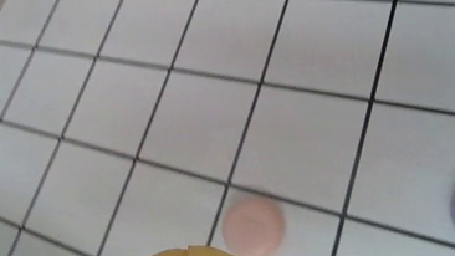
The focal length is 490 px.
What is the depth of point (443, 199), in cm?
35.9
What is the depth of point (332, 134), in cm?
41.3
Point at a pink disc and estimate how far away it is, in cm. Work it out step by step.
Position in the image: (252, 225)
Opposite edges: (221, 221), (285, 234)
Size in pixels = √((285 - 221)² + (234 - 221)²) = 65 px
True size ≈ 5.2 cm
Distance from the camera = focal length × true size / size in pixels = 490 × 5.2 / 65 = 39.2 cm
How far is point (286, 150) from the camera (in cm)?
42.3
